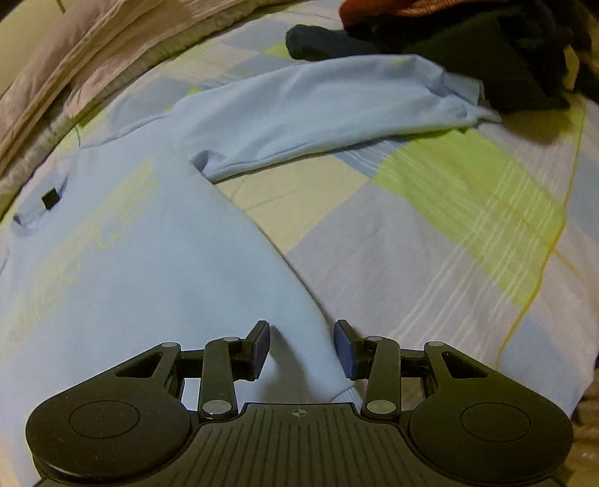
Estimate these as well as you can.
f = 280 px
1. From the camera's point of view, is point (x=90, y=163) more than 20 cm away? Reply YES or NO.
YES
